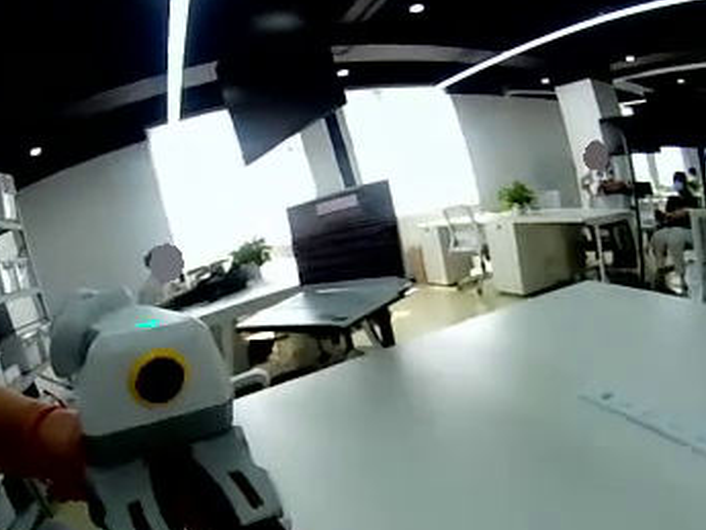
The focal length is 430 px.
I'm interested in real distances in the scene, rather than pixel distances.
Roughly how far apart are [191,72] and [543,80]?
189.85 inches

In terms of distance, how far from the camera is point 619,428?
45.1 cm

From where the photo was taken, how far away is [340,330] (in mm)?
815

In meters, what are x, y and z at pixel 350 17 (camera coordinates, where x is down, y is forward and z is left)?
(-2.464, 3.778, -0.079)

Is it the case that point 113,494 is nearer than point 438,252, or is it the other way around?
point 113,494

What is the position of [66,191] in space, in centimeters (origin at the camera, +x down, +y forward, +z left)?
(-94.6, 375.3, 284.3)

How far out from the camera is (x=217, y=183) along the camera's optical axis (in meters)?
4.26

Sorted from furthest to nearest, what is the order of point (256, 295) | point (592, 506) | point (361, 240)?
point (256, 295), point (361, 240), point (592, 506)

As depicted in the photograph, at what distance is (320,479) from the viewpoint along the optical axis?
0.48 meters

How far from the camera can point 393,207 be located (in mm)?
981

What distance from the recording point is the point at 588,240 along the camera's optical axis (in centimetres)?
398.2

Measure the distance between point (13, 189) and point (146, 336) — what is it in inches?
130.22

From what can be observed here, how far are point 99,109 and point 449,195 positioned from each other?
12.950 feet

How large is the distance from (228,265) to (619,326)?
9.138 ft

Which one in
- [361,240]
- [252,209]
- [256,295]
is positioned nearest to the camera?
[361,240]

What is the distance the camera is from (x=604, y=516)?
0.32 m

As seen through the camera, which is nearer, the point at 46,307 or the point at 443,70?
the point at 46,307

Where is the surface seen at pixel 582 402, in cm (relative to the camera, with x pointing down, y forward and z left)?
(17.0, 53.6, -33.2)

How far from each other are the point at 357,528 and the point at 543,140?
21.041ft

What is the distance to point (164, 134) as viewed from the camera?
409.3 cm

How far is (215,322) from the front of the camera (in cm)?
211.0

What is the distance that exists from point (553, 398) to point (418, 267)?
4.63 metres

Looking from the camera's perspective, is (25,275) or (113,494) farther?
(25,275)
